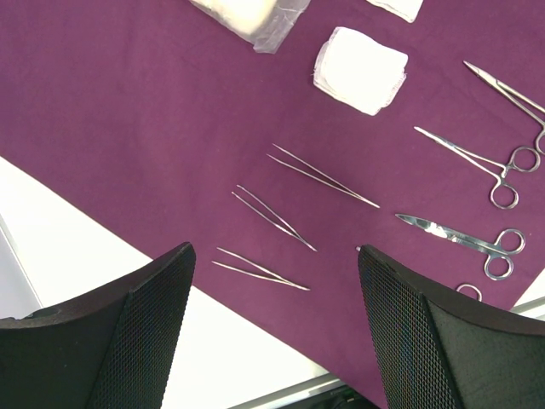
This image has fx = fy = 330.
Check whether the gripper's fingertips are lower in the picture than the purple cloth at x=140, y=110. yes
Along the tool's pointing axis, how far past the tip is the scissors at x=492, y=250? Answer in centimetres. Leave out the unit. 10.3
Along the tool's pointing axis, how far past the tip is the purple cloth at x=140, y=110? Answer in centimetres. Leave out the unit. 19.0
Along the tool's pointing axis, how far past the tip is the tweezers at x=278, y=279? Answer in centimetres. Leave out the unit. 8.3
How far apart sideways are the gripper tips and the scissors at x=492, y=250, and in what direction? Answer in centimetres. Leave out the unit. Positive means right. 21.7
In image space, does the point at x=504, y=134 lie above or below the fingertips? above
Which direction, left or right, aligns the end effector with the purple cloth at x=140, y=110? left
